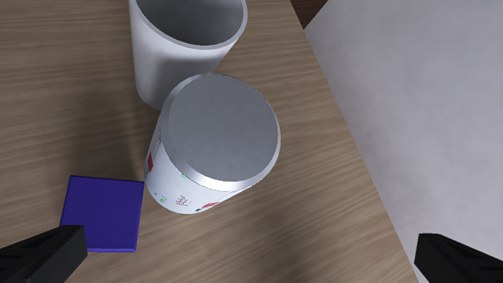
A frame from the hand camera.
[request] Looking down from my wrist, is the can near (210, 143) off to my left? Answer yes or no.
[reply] yes
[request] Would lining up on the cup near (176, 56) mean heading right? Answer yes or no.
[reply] no
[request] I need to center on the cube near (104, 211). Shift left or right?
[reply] left
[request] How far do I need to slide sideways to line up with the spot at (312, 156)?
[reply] 6.3cm right
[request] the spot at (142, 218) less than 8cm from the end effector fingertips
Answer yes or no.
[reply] no
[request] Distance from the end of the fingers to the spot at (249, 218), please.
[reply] 19.4cm
